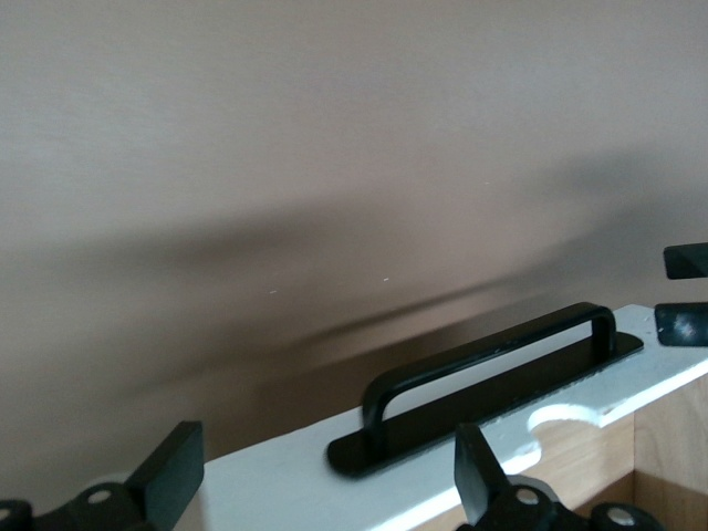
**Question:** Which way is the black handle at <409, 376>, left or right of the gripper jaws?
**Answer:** Looks like right.

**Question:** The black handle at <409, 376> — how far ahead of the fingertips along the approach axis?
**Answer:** Estimated 0.060 metres.

